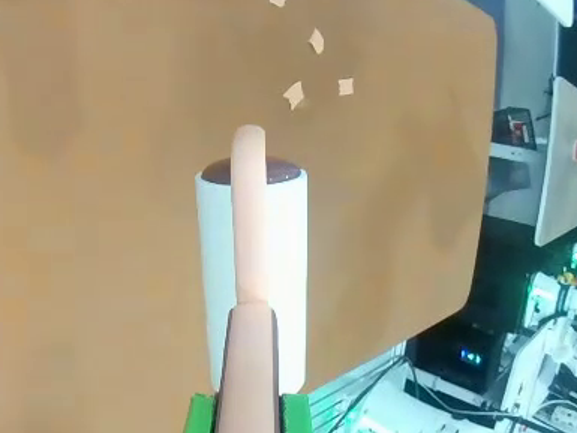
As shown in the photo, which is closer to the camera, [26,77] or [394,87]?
[26,77]

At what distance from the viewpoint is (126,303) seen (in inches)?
17.96

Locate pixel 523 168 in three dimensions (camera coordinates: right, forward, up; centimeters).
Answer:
(108.4, 235.3, 24.1)

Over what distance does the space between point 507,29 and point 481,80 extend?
2744mm

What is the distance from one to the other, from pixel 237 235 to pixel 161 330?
36.2cm

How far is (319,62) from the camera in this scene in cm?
60.3

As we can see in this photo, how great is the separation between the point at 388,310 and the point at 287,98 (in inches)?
16.07

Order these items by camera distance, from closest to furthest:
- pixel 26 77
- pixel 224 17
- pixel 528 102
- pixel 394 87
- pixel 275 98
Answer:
pixel 26 77 < pixel 224 17 < pixel 275 98 < pixel 394 87 < pixel 528 102

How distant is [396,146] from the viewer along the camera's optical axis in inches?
29.84

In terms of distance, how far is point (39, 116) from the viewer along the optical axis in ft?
1.212

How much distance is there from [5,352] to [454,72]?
78.6 centimetres

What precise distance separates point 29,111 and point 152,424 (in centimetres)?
32.1

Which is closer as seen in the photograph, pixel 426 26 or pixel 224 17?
pixel 224 17

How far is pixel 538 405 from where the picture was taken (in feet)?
7.597

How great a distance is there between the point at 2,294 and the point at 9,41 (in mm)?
188

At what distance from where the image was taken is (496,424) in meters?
1.905

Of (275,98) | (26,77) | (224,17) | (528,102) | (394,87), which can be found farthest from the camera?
(528,102)

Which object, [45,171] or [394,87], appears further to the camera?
[394,87]

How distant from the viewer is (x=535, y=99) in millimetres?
3882

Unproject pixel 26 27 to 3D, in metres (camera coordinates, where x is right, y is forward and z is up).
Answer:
(-0.185, 0.348, 0.142)

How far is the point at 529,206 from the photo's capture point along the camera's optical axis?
245.1 cm

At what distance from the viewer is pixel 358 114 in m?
0.676

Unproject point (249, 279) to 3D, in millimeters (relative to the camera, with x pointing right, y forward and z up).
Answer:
(-12, 162, -19)
